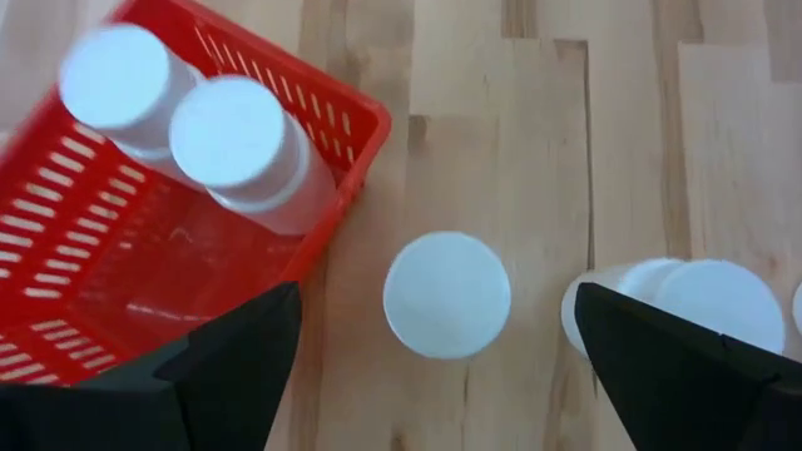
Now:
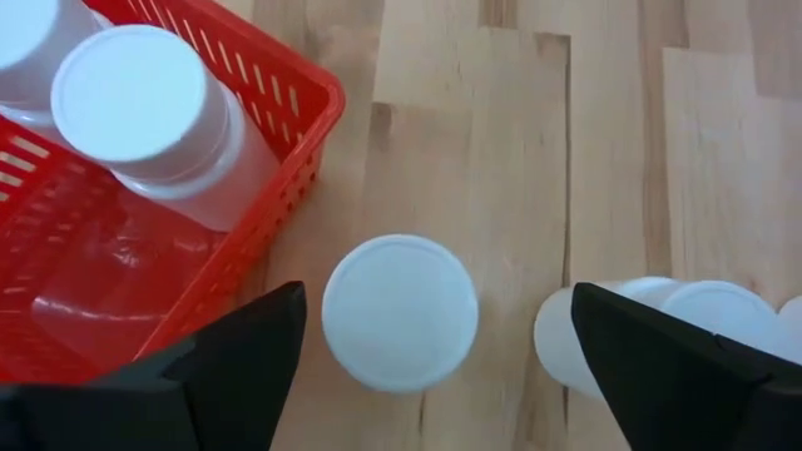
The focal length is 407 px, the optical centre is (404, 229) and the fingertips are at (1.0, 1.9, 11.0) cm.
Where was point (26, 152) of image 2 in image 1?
[131, 178]
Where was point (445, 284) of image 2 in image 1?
[482, 273]
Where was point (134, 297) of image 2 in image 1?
[218, 294]
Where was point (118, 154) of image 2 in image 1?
[218, 179]
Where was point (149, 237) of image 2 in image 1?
[227, 243]
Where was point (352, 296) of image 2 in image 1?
[408, 286]
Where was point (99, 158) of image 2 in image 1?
[204, 183]
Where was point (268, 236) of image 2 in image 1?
[329, 238]
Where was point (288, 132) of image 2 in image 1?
[340, 147]
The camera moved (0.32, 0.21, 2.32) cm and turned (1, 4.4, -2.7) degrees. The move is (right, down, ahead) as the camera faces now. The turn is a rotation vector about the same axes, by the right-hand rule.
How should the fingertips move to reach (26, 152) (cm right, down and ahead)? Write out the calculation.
Match in image 1: (131, 178)
Lens distortion: small
Corrected for the turn = (131, 178) rotated by (-1, -4.4, 2.7) degrees = (87, 168)
Disparity in x = 87 - 26 = 61 px
Pixels from centre = 87 - 404 = -317 px
Depth = (focal length · move right - pixels from centre · move ahead) / disparity = (407 · 0.32 - (-317) · 2.32) / 61 = (130.24 - (-735.44)) / 61 = 865.68 / 61 = 14.2 cm
Right of the camera ≈ -13.4 cm
Down from the camera ≈ -2.7 cm
From the fingertips = (right, down, depth) - fingertips = (-13.4, -2.7, 14.2) - (1.0, 1.9, 11.0) = (-14.4, -4.6, 3.2) cm
Between the fingers? no
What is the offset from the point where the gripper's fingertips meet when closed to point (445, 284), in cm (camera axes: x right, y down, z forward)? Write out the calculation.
Match in image 1: (482, 273)
Lens distortion: small
Corrected for the turn = (482, 273) rotated by (-1, -4.4, 2.7) degrees = (448, 283)
Disparity in x = 448 - 445 = 3 px, too small to triangulate
Depth by eye ≈ 9.3 cm
Right of the camera = (x - centre x) · depth / focal length = (445 - 404) · 9.3 / 407 = 0.9 cm
Down from the camera = (y - centre y) · depth / focal length = (284 - 229) · 9.3 / 407 = 1.3 cm
From the fingertips = (right, down, depth) - fingertips = (0.9, 1.3, 9.3) - (1.0, 1.9, 11.0) = (-0.1, -0.6, -1.7) cm
Between the fingers? maybe
